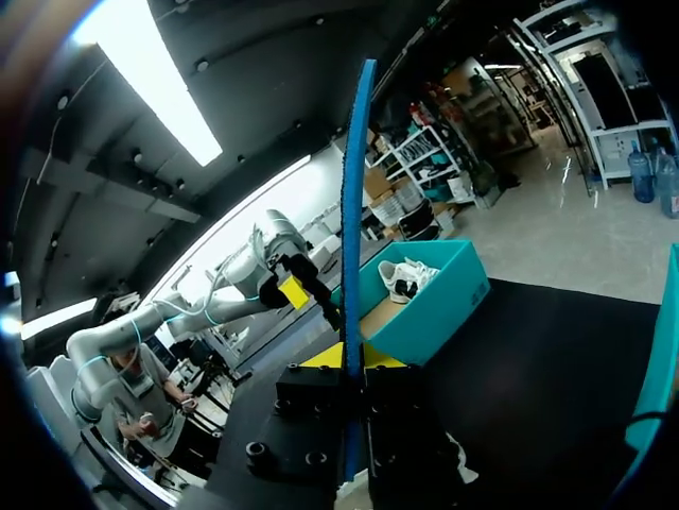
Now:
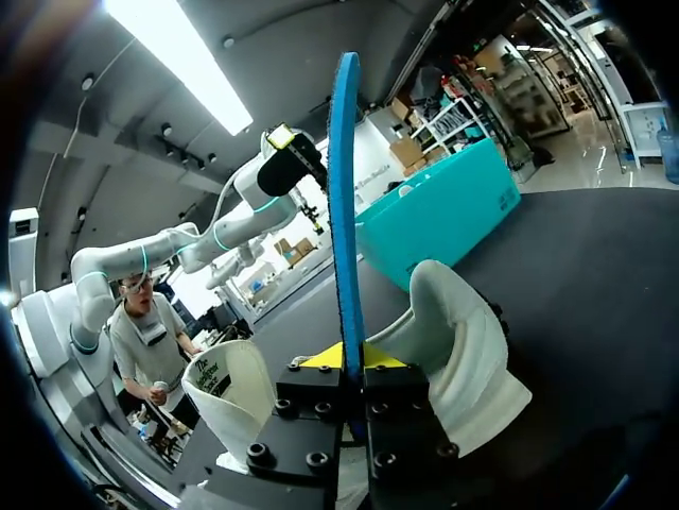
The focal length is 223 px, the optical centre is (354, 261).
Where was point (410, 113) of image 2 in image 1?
[376, 138]
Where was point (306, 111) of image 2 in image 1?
[274, 136]
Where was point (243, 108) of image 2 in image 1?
[213, 138]
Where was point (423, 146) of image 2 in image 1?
[389, 171]
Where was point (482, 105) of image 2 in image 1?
[449, 133]
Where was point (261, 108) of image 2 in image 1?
[230, 138]
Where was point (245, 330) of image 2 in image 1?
[222, 366]
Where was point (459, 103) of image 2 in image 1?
[427, 131]
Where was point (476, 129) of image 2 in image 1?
[443, 155]
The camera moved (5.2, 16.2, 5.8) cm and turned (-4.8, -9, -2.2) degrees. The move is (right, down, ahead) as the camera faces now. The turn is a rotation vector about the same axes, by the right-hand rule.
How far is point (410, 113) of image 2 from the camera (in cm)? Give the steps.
Same point in image 1: (376, 138)
Lens distortion: too large to triangulate
Estimated depth: about 375.4 cm
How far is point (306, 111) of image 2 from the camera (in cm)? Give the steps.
Same point in image 1: (274, 136)
Lens distortion: too large to triangulate
Estimated depth: about 403.3 cm
